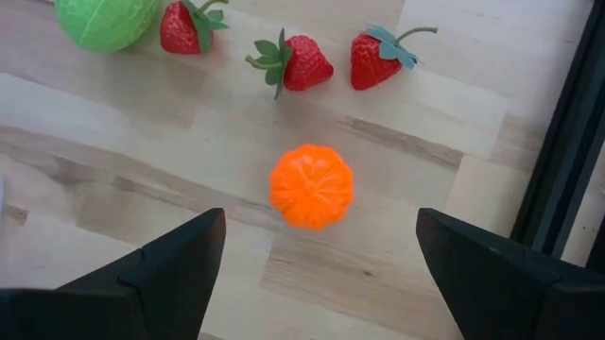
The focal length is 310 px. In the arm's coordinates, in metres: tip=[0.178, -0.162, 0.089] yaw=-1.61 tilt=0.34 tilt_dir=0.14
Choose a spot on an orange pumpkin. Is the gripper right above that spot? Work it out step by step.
Orange pumpkin: at (312, 175)
Where the gripper would land: (327, 199)
Offset right in the picture ≈ -0.009 m
Offset up in the picture ≈ 0.014 m
Picture right, in the arm's axes = (cos(yaw), sin(yaw)) = (cos(-1.61), sin(-1.61)) = (-0.039, -0.999)
Picture up, in the arm's axes = (-sin(yaw), cos(yaw)) = (0.999, -0.039)
Move = offset right × picture right + offset up × picture up = -0.009 × (-0.039, -0.999) + 0.014 × (0.999, -0.039) = (0.014, 0.008) m
New position = tip + move = (0.178, -0.162) + (0.014, 0.008) = (0.192, -0.154) m
Distance to move = √(0.014² + 0.008²) = 0.016 m
Lined up (within 0.02 m)? 0.016 < 0.02, so yes
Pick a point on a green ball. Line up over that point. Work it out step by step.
Green ball: at (104, 24)
Where the gripper would land: (327, 199)
Offset right in the picture ≈ -0.125 m
Offset up in the picture ≈ 0.098 m
Picture right, in the arm's axes = (cos(yaw), sin(yaw)) = (cos(-1.61), sin(-1.61)) = (-0.039, -0.999)
Picture up, in the arm's axes = (-sin(yaw), cos(yaw)) = (0.999, -0.039)
Move = offset right × picture right + offset up × picture up = -0.125 × (-0.039, -0.999) + 0.098 × (0.999, -0.039) = (0.103, 0.121) m
New position = tip + move = (0.178, -0.162) + (0.103, 0.121) = (0.281, -0.041) m
Distance to move = √(0.103² + 0.121²) = 0.159 m
Lined up before moving (within 0.02 m)? 0.159 ≥ 0.02, so no
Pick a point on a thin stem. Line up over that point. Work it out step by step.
Thin stem: at (417, 29)
Where the gripper would land: (327, 199)
Offset right in the picture ≈ 0.060 m
Offset up in the picture ≈ 0.109 m
Picture right, in the arm's axes = (cos(yaw), sin(yaw)) = (cos(-1.61), sin(-1.61)) = (-0.039, -0.999)
Picture up, in the arm's axes = (-sin(yaw), cos(yaw)) = (0.999, -0.039)
Move = offset right × picture right + offset up × picture up = 0.060 × (-0.039, -0.999) + 0.109 × (0.999, -0.039) = (0.107, -0.064) m
New position = tip + move = (0.178, -0.162) + (0.107, -0.064) = (0.285, -0.226) m
Distance to move = √(0.107² + (-0.064)²) = 0.125 m
Lined up before moving (within 0.02 m)? 0.125 ≥ 0.02, so no
